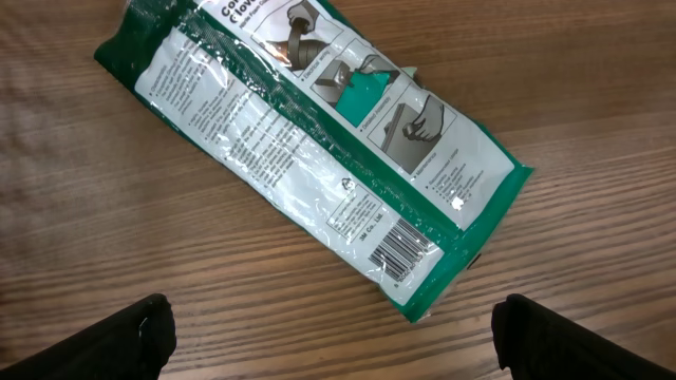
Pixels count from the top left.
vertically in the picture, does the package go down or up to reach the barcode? down
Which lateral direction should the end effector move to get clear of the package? right
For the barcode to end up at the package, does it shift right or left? left
